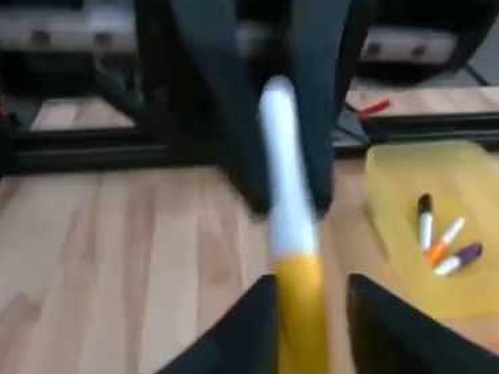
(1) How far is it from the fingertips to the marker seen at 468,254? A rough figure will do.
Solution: 0.37 meters
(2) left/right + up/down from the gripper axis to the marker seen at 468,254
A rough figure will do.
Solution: 0.18 meters right, 0.12 meters down
